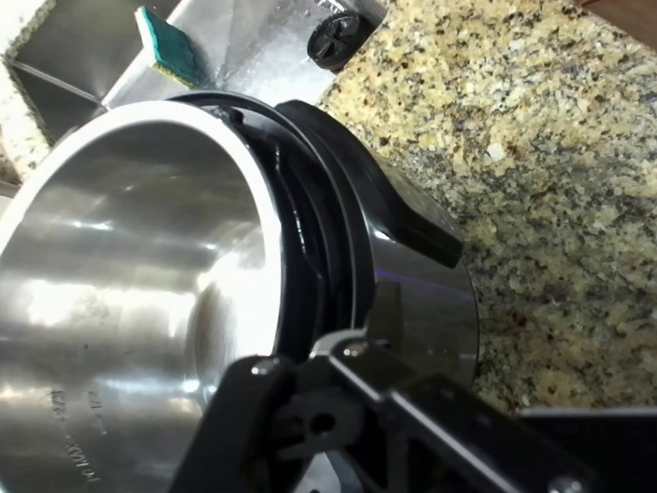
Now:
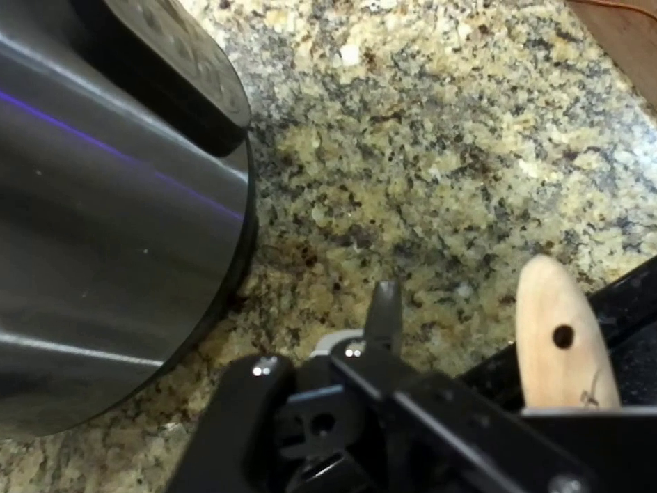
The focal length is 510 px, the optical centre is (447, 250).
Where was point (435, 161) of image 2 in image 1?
[596, 216]
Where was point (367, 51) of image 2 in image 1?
[509, 144]
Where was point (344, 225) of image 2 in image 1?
[539, 287]
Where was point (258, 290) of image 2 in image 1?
[488, 354]
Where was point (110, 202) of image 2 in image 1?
[425, 325]
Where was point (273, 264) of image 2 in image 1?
[493, 332]
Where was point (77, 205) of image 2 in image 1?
[416, 335]
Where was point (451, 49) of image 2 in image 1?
[578, 123]
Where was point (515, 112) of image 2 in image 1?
[650, 158]
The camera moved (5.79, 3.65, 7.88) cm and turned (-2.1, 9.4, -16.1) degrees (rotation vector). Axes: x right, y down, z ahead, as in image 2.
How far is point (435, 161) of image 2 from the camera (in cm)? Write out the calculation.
Match in image 1: (596, 216)
Lens distortion: small
With the camera's turn undone = (596, 216) rotated by (2.1, -9.4, 16.1) degrees = (516, 229)
Shift in x = 516 - 435 = 81 px
Pixels from centre = 516 - 447 = 69 px
Depth = (focal length × move right - pixels from centre × move ahead) / shift = (510 × 5.79 - 69 × 7.88) / 81 = (2952.9 - 543.72) / 81 = 2409.18 / 81 = 29.7 cm
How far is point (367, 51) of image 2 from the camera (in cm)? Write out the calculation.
Match in image 1: (509, 144)
Lens distortion: small
With the camera's turn undone = (509, 144) rotated by (2.1, -9.4, 16.1) degrees = (456, 136)
Shift in x = 456 - 367 = 89 px
Pixels from centre = 456 - 447 = 9 px
Depth = (focal length × move right - pixels from centre × move ahead) / shift = (510 × 5.79 - 9 × 7.88) / 89 = (2952.9 - 70.92) / 89 = 2881.98 / 89 = 32.4 cm
